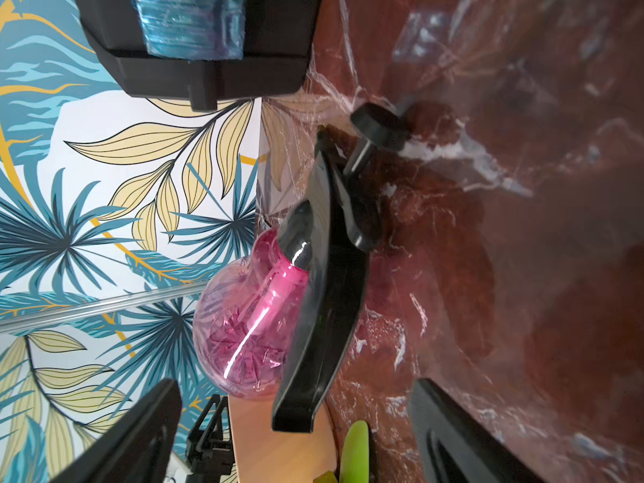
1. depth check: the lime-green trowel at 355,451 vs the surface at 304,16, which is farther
The lime-green trowel at 355,451.
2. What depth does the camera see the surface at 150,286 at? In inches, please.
33.7 in.
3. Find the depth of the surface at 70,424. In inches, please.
26.2 in.
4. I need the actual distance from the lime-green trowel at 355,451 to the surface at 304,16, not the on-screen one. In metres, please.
0.377 m.
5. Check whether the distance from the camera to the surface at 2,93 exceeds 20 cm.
Yes.
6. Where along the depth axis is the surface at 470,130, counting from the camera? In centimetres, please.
12.7 cm.
